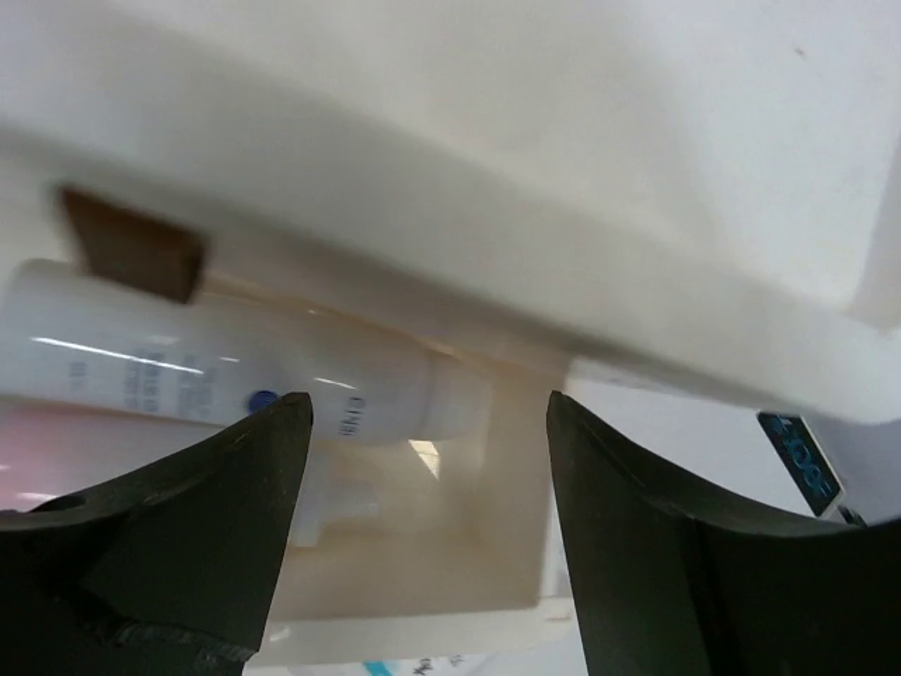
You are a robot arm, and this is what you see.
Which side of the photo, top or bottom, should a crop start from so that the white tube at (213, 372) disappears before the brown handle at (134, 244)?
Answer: bottom
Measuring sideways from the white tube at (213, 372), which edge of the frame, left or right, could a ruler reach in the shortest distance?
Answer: left
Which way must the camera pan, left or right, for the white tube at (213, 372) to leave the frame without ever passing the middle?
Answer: right
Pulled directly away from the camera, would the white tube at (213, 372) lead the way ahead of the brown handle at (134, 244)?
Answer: yes
